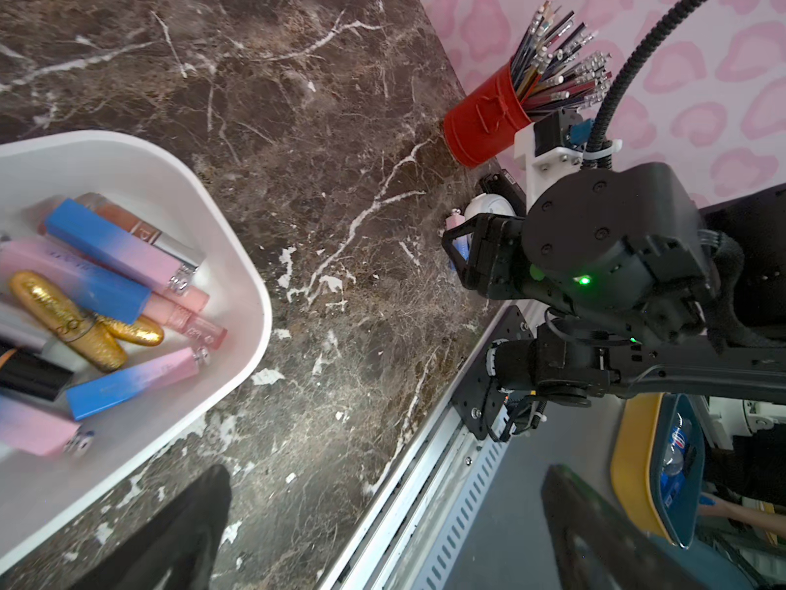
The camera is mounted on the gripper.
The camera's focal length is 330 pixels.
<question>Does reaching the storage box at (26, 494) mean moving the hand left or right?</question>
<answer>Left</answer>
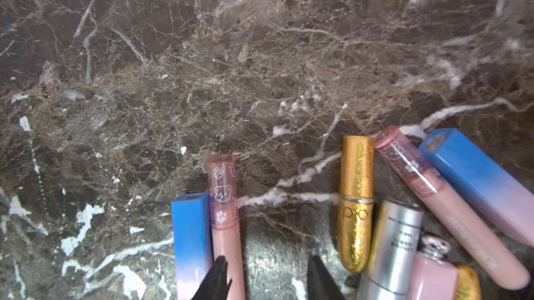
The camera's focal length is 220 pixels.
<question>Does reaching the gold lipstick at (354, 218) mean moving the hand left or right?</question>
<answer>Right</answer>
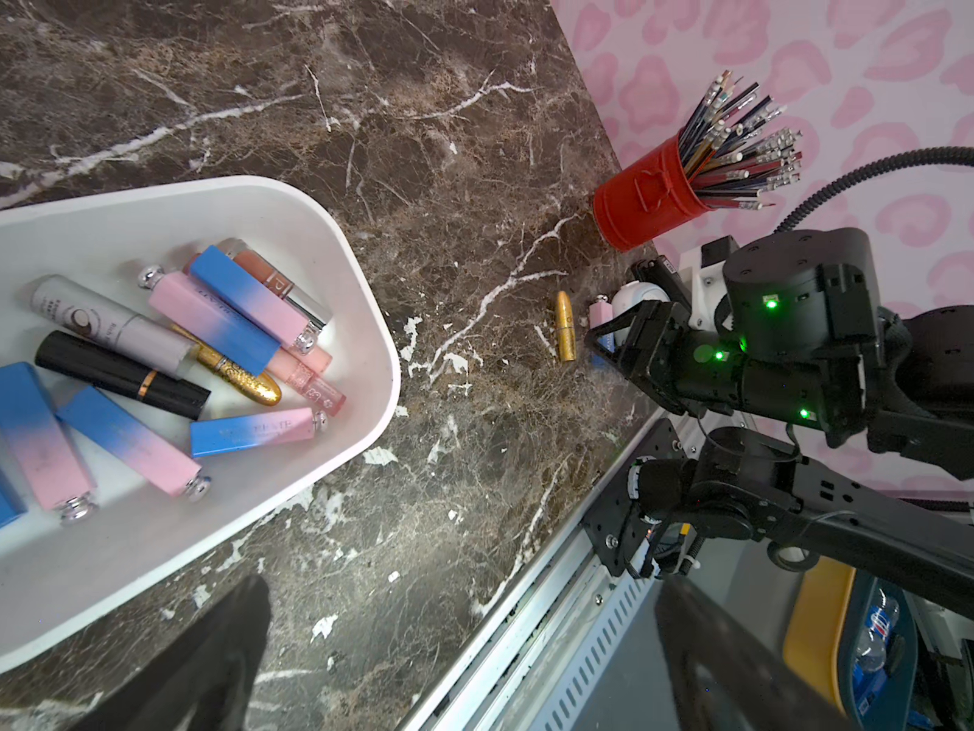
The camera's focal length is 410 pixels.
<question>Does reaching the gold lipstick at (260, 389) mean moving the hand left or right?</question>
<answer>Left</answer>
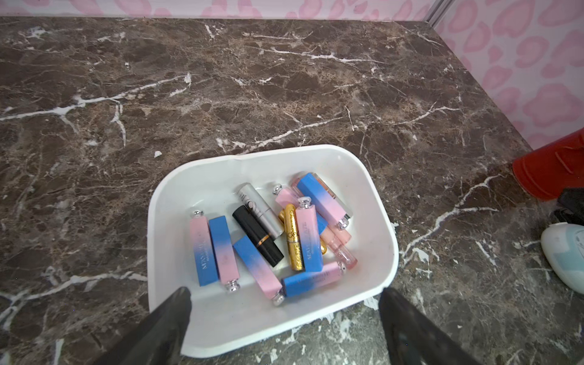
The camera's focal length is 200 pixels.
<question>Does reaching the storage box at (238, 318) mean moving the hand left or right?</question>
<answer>Left</answer>
